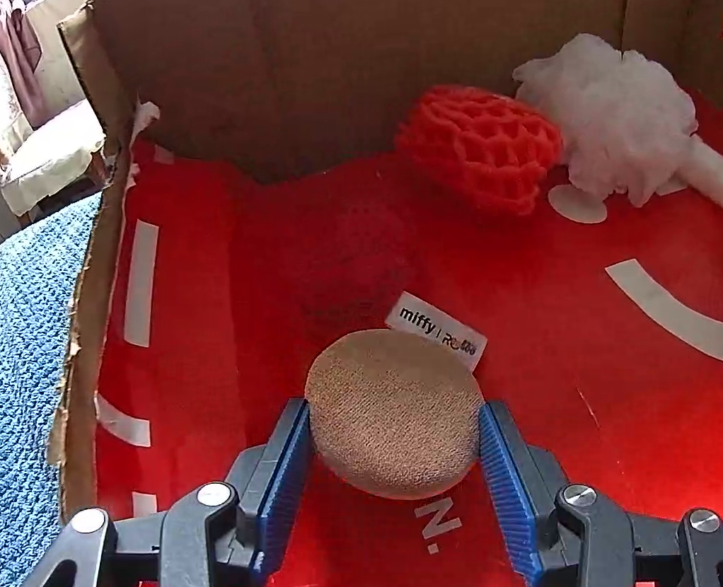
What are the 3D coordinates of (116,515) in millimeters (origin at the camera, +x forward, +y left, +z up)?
(89, 64, -56)

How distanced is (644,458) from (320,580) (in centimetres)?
11.2

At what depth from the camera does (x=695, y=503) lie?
0.102 m

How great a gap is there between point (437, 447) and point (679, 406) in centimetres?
9.7

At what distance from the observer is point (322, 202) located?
21.6cm

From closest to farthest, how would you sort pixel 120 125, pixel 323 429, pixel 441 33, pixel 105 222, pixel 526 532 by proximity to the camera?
pixel 526 532
pixel 323 429
pixel 105 222
pixel 120 125
pixel 441 33

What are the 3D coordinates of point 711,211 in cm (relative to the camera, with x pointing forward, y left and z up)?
(18.0, -19.0, 4.7)

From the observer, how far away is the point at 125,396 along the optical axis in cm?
11.8

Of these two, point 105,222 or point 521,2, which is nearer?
point 105,222

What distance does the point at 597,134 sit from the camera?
0.546 feet

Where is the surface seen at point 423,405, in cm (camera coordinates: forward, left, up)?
(11.5, -1.7, -3.0)

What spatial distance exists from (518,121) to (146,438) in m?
0.172

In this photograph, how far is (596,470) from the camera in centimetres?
11.9

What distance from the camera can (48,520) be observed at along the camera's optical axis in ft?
0.428

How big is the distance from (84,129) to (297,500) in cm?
148.7

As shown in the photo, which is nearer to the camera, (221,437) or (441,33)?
(221,437)

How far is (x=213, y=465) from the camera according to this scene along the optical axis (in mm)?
121

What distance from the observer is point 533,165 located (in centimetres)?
15.0

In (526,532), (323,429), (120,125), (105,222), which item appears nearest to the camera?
(526,532)

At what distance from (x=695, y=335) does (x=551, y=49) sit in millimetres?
169

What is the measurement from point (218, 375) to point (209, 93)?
132 millimetres

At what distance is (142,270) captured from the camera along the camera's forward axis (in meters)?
0.151

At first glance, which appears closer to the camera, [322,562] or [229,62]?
[322,562]
